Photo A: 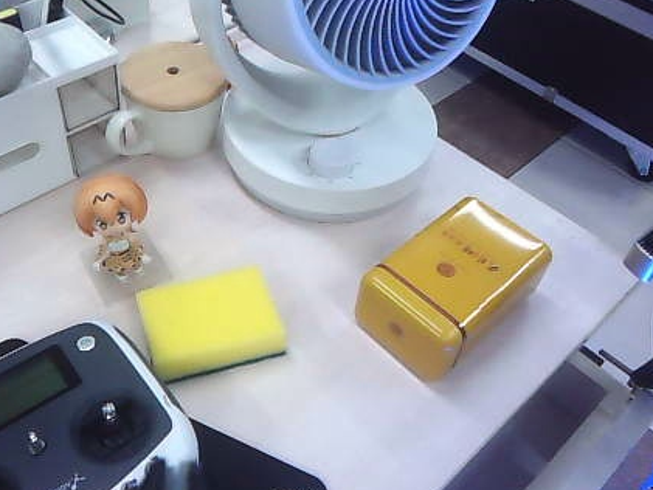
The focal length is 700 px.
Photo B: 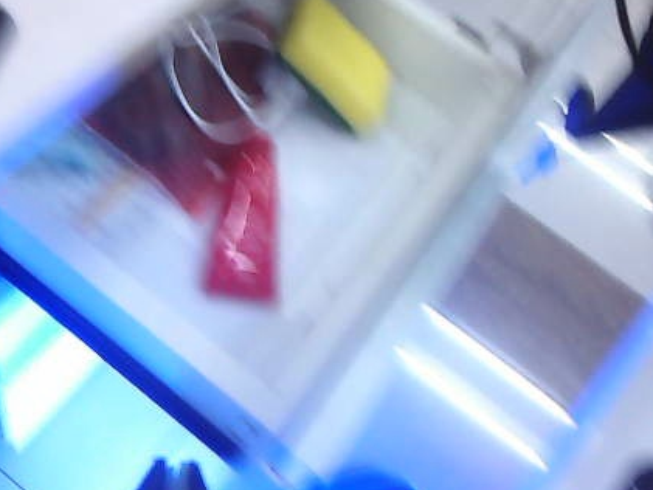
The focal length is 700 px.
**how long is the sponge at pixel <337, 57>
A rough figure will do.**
Somewhere around 11cm.

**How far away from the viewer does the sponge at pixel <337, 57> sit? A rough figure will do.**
Around 54cm.

